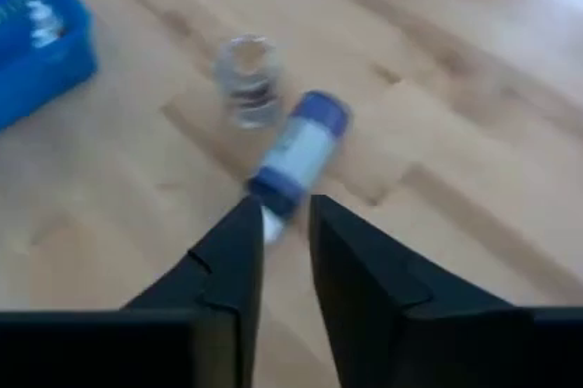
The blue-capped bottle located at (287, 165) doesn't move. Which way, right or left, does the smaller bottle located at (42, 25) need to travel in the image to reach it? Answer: right
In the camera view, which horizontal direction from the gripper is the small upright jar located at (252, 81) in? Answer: left
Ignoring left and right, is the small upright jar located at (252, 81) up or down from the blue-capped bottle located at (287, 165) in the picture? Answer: up
